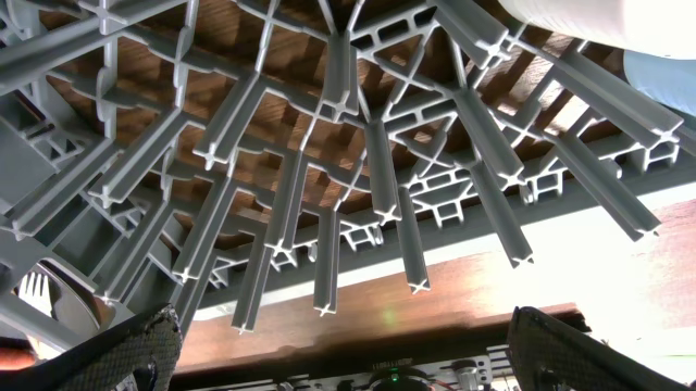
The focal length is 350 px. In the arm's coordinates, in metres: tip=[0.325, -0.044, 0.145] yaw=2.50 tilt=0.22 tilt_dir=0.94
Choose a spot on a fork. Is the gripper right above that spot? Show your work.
Fork: at (35, 293)
Where the gripper would land: (345, 112)
Gap right in the picture ≈ -0.186 m
Gap up in the picture ≈ -0.089 m
Picture right, in the arm's axes = (cos(yaw), sin(yaw)) = (cos(2.50), sin(2.50)) = (-0.801, 0.598)
Picture up, in the arm's axes = (-sin(yaw), cos(yaw)) = (-0.598, -0.801)
Move = gap right × picture right + gap up × picture up = -0.186 × (-0.801, 0.598) + (-0.089) × (-0.598, -0.801) = (0.202, -0.040) m
New position = tip + move = (0.325, -0.044) + (0.202, -0.040) = (0.527, -0.084) m
Length of the move = √(0.202² + (-0.040)²) = 0.206 m
Lined up (within 0.02 m)? 0.206 ≥ 0.02, so no
